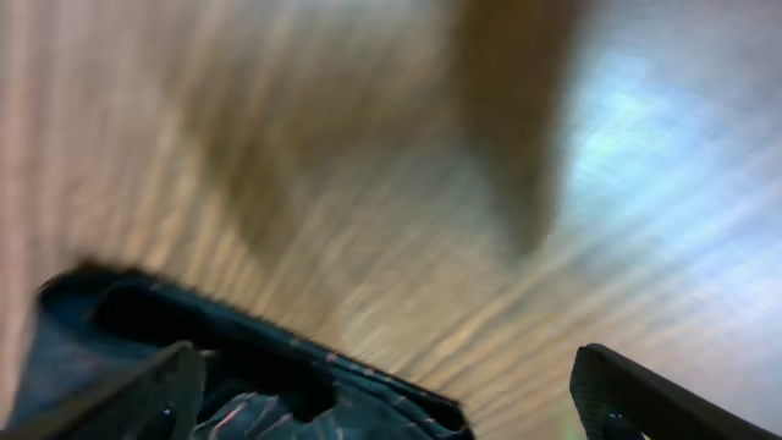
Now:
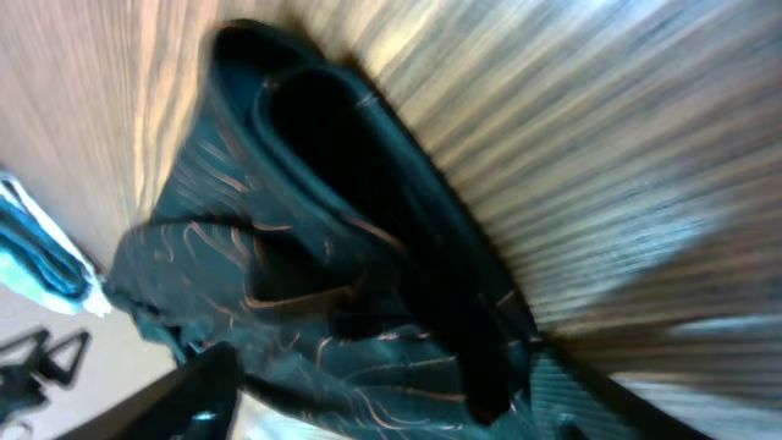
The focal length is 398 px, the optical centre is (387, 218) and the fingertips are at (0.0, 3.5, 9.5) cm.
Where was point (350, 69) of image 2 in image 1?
[135, 275]
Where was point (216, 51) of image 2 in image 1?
[42, 303]
